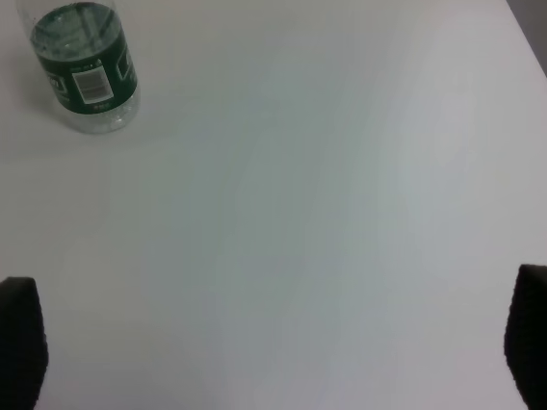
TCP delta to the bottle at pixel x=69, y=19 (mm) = 121 left, 29 up, 272 forward
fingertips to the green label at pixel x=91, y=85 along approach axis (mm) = 289
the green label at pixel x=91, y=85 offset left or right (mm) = 118 left
